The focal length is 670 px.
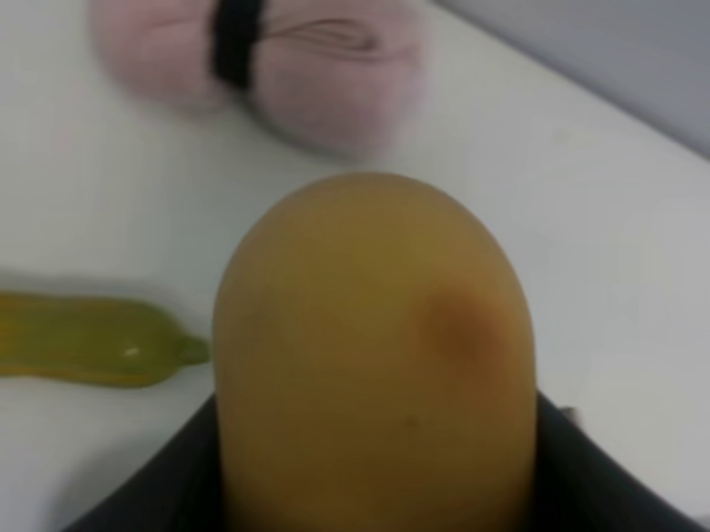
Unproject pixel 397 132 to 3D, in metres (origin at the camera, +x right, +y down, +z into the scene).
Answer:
(0.024, -0.082, 0.410)

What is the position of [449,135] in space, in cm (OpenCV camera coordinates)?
(5.6, -7.9, 40.9)

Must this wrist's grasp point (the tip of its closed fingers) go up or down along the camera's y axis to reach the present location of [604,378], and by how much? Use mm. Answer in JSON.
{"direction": "down", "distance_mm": 31}

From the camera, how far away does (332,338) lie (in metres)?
0.084

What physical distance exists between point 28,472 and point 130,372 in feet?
0.282

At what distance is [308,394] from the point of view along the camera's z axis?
0.083 metres

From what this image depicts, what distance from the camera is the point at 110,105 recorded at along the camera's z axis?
1.368 feet

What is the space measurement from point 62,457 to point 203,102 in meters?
0.215

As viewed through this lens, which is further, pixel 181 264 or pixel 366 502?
pixel 181 264

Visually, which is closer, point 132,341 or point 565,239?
point 132,341

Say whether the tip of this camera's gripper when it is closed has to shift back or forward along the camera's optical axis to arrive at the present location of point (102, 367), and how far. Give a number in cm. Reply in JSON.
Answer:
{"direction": "forward", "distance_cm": 22.0}

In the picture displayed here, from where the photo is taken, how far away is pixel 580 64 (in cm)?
40.3

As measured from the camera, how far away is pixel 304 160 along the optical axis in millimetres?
407

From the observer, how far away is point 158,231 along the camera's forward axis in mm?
397

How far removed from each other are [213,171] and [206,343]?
10.6cm

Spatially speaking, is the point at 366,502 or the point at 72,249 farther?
the point at 72,249

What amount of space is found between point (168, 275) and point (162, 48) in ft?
0.409

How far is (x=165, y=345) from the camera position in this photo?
13.70 inches

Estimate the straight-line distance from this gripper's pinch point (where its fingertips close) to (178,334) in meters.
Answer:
0.256

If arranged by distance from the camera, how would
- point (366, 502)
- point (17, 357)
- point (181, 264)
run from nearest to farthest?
point (366, 502) → point (17, 357) → point (181, 264)

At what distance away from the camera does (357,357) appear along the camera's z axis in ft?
0.274

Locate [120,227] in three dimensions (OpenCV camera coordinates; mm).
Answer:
(-139, -23, 397)

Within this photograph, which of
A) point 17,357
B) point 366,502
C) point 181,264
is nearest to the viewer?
point 366,502

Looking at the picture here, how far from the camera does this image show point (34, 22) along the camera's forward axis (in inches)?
16.95

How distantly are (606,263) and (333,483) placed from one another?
0.340 m

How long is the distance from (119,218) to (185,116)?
0.074 m

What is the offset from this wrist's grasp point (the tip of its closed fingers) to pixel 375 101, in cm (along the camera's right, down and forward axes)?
(0.7, -11.5, 22.9)
